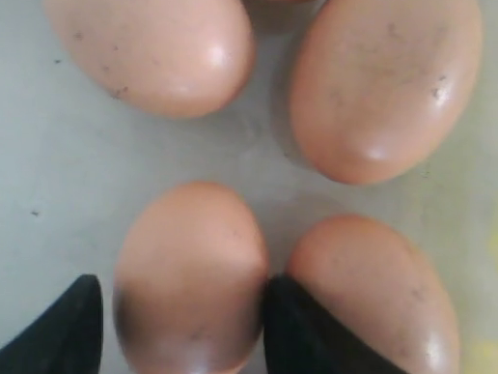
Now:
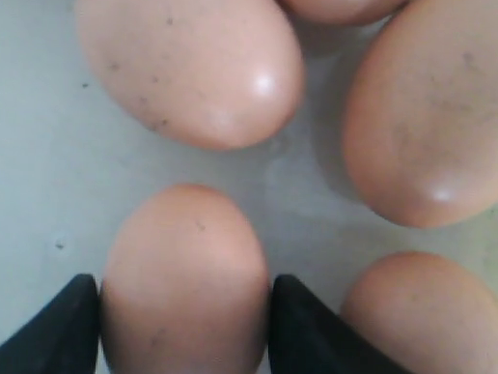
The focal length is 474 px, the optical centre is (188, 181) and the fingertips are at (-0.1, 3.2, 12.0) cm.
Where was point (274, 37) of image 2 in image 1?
[224, 9]
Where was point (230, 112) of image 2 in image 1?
[186, 80]
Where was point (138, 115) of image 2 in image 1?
[103, 84]
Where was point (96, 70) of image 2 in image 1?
[63, 41]
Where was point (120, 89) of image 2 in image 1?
[85, 59]
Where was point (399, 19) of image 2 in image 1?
out of view
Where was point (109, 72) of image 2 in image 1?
[74, 41]
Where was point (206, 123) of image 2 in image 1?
[163, 90]
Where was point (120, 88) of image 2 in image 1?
[85, 58]
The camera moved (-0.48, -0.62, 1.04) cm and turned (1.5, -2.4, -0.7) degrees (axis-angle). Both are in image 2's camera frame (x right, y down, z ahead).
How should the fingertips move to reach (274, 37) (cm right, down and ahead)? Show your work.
Same point in image 1: (224, 9)
Lens distortion: small
With the camera's turn undone = (224, 9) rotated by (-1.5, 2.4, 0.7) degrees = (246, 23)
Parallax in x = 246 - 274 = -28 px
Pixels from centre = 246 - 188 = 58 px
Depth = (focal length · move right - pixels from centre · move ahead) / parallax = (474 · (-0.48) - 58 · 1.04) / (-28) = (-227.52 - 60.32) / (-28) = -287.84 / (-28) = 10.3 cm
Right of the camera = (x - centre x) · depth / focal length = (274 - 188) · 10.3 / 474 = 1.9 cm
Down from the camera = (y - centre y) · depth / focal length = (37 - 181) · 10.3 / 474 = -3.1 cm
From the fingertips = (right, down, depth) - fingertips = (1.9, -3.1, 10.3) - (-0.1, 3.2, 12.0) = (2.0, -6.3, -1.7) cm
Between the fingers? no
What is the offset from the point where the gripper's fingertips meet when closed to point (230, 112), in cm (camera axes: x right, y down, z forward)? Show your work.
Same point in image 1: (186, 80)
Lens distortion: small
With the camera's turn undone = (186, 80) rotated by (-1.5, 2.4, 0.7) degrees = (207, 93)
Parallax in x = 207 - 230 = -23 px
Pixels from centre = 207 - 188 = 19 px
Depth = (focal length · move right - pixels from centre · move ahead) / parallax = (474 · (-0.48) - 19 · 1.04) / (-23) = (-227.52 - 19.76) / (-23) = -247.28 / (-23) = 10.8 cm
Right of the camera = (x - centre x) · depth / focal length = (230 - 188) · 10.8 / 474 = 1.0 cm
Down from the camera = (y - centre y) · depth / focal length = (112 - 181) · 10.8 / 474 = -1.6 cm
From the fingertips = (right, down, depth) - fingertips = (1.0, -1.6, 10.8) - (-0.1, 3.2, 12.0) = (1.1, -4.8, -1.2) cm
Between the fingers? no
